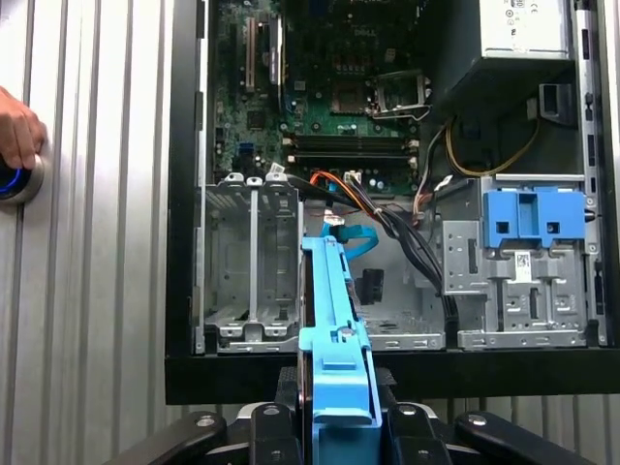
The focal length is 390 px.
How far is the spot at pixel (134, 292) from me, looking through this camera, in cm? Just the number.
45
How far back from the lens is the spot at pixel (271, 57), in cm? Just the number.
39
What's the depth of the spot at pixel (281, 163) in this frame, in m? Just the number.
0.45
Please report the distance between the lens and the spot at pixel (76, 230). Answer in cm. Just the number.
46
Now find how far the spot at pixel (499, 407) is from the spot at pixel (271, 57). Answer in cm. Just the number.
48
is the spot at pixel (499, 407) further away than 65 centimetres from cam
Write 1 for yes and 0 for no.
0
